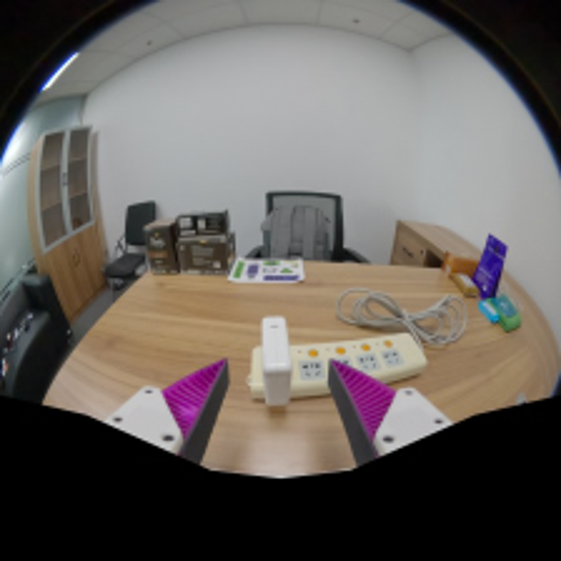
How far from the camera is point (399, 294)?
0.494 metres

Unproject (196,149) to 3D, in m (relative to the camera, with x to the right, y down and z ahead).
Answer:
(-0.659, -1.022, 1.397)

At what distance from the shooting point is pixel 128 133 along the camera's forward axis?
1.246 meters

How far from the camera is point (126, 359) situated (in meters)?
0.294

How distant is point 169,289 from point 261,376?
367 millimetres

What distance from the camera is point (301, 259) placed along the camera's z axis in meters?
0.986

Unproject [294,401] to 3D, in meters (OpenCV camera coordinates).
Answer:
(0.018, 0.163, 0.261)

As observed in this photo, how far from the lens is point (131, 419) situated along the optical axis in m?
0.060

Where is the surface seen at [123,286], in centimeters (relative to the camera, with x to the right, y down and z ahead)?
(-163.4, 7.3, 185.0)

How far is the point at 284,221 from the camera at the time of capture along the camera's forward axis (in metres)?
1.008

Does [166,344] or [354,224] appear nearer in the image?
[166,344]

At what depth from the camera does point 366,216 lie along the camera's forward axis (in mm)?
1638

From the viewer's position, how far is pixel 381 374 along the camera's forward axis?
258 millimetres

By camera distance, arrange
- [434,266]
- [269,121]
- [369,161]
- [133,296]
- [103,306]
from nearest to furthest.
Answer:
[133,296] < [434,266] < [269,121] < [369,161] < [103,306]

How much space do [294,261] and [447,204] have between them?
55.82 inches

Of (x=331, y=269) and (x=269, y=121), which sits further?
(x=269, y=121)

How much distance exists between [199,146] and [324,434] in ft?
6.010

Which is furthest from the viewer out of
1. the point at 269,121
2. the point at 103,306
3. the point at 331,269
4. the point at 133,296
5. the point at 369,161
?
the point at 103,306

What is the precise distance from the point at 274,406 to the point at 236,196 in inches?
63.15

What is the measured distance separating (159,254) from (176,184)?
1331 millimetres

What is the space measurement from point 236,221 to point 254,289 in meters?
1.311

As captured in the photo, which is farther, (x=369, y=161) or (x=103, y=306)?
(x=103, y=306)

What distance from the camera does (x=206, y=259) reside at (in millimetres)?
545
